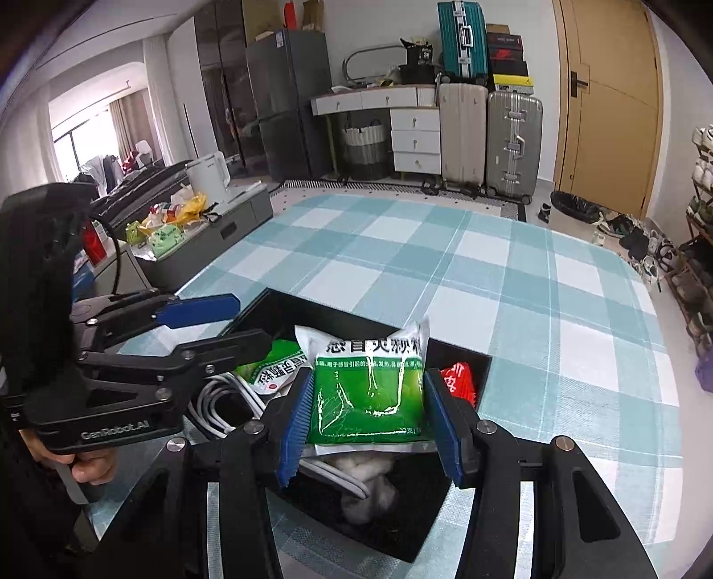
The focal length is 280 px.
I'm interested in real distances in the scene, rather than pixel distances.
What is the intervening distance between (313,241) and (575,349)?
384 mm

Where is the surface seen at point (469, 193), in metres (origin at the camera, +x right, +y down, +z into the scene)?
(0.660, -0.759, 1.619)

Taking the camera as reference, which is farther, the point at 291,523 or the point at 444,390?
the point at 291,523

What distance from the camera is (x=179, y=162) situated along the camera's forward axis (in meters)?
1.413

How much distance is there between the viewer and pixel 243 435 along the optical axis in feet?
0.236

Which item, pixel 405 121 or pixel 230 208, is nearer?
pixel 230 208

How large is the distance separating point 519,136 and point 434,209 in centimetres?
137.8

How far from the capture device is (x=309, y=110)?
1.732 meters

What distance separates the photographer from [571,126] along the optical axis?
1.265 metres

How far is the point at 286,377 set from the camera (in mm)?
164

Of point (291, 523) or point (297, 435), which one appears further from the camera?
point (291, 523)

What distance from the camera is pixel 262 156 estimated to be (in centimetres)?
229.9

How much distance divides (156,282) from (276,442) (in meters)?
0.976

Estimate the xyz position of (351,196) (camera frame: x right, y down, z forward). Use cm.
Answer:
(-3.9, -23.6, 54.4)

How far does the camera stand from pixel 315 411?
114 mm

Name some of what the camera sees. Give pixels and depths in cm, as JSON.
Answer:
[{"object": "green packet", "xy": [369, 392], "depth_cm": 11.6}, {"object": "black box", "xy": [483, 363], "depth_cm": 14.4}]

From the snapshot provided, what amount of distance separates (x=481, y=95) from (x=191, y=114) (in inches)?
118.43

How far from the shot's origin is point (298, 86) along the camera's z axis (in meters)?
1.543
